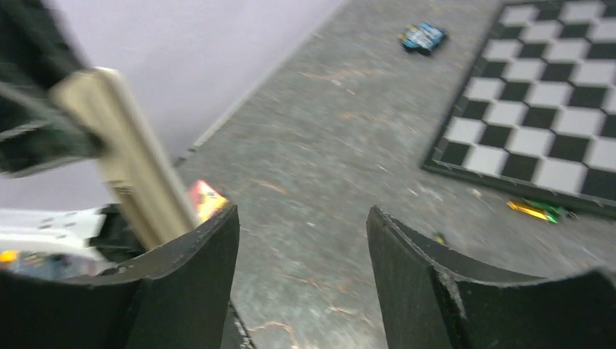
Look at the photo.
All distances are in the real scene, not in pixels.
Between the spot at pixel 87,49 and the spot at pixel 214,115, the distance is 29 centimeters.
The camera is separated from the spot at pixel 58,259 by 71 centimeters.
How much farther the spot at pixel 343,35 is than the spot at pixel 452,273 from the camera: 60 centimeters.
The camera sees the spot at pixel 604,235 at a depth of 30 centimeters.
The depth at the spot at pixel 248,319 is 43 centimeters.
